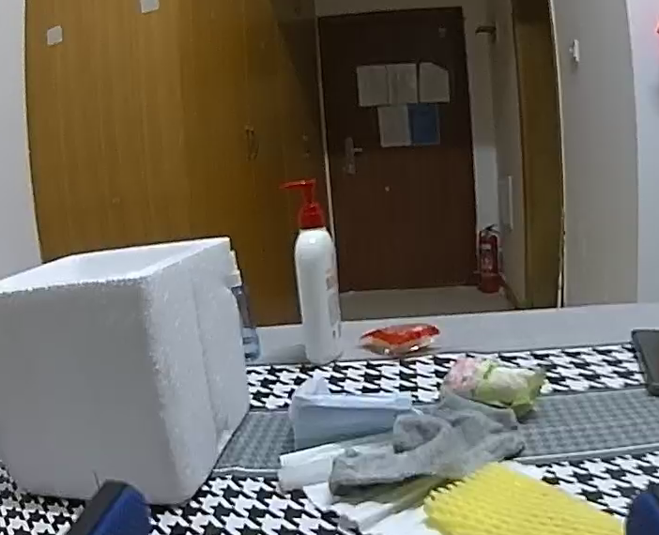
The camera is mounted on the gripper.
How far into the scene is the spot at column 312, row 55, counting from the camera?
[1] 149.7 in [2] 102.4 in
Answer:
[1]
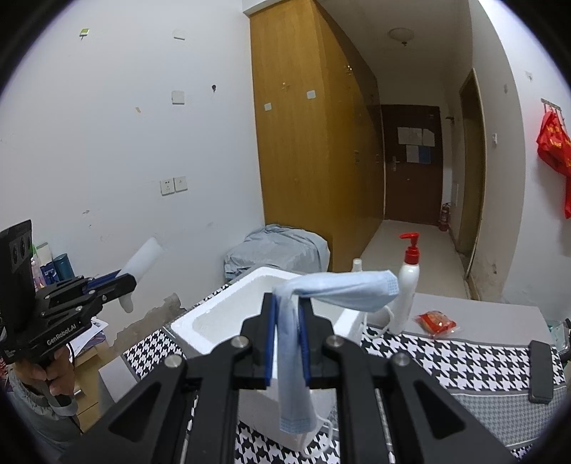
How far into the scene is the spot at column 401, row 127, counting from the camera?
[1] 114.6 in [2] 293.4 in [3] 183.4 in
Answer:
[1]
